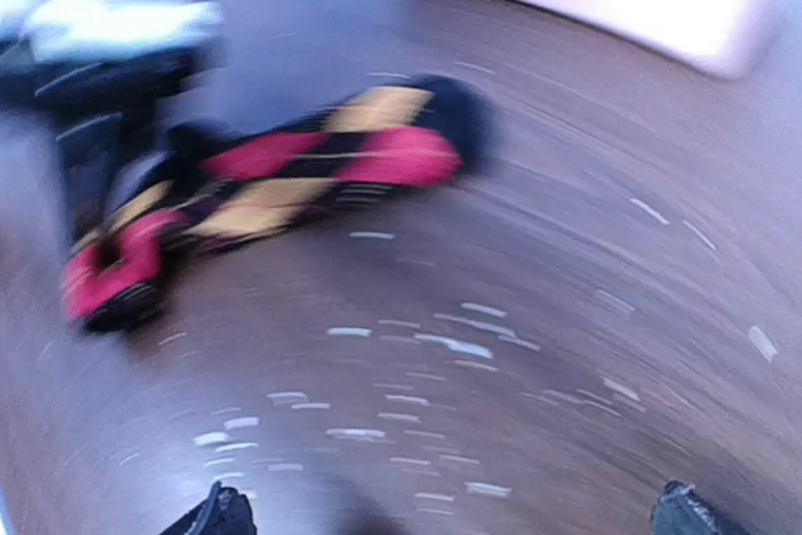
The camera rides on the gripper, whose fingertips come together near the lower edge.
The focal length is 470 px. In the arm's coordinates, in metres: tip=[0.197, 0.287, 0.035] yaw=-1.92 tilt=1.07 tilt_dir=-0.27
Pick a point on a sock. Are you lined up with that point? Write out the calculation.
Sock: pixel (269, 200)
Spot straight below the gripper: (466, 531)
Error right in the picture ~ -0.077 m
Error up in the picture ~ 0.125 m
Picture right, in the arm's axes = (cos(yaw), sin(yaw)) = (cos(-1.92), sin(-1.92)) = (-0.342, -0.940)
Picture up, in the arm's axes = (-sin(yaw), cos(yaw)) = (0.940, -0.342)
Move = error right * picture right + error up * picture up = -0.077 * (-0.342, -0.940) + 0.125 * (0.940, -0.342) = (0.144, 0.030) m
Target = tip + move = (0.197, 0.287) + (0.144, 0.030) = (0.341, 0.317) m
Distance to move = sqrt(0.144**2 + 0.030**2) = 0.147 m
Lined up (within 0.02 m)? 0.147 >= 0.02, so no
